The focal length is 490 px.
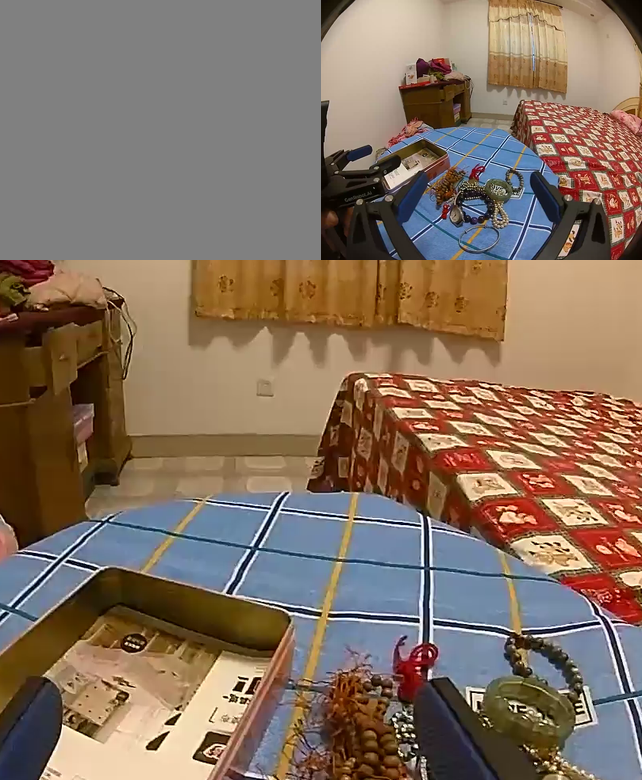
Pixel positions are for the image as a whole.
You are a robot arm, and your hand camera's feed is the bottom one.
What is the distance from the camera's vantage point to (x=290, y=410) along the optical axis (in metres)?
2.345

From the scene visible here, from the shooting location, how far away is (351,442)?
4.589ft

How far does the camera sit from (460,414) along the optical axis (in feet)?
3.439

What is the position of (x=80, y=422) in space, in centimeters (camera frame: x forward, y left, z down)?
(153.8, 82.7, -35.8)

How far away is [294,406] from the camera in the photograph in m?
2.334

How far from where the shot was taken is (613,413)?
1.441m

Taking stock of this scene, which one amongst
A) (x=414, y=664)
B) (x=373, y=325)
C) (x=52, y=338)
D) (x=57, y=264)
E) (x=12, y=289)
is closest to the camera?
(x=414, y=664)

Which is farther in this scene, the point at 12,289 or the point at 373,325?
the point at 373,325

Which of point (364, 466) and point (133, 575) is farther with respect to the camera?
point (364, 466)

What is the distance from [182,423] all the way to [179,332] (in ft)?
1.486

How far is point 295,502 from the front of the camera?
530mm

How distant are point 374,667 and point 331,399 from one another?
214.1cm

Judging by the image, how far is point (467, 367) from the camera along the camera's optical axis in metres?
2.354

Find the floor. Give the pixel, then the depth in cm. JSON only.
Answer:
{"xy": [219, 474], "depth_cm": 217.4}

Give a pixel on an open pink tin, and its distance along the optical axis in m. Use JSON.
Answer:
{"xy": [121, 732], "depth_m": 0.249}

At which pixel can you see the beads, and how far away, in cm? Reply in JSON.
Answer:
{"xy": [359, 757], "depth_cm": 23.2}

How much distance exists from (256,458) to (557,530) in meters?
1.945

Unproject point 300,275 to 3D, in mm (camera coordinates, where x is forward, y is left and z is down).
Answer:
(1972, 54, -1088)

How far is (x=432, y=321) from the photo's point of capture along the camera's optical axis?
2.143 meters

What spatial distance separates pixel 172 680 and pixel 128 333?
2115 mm
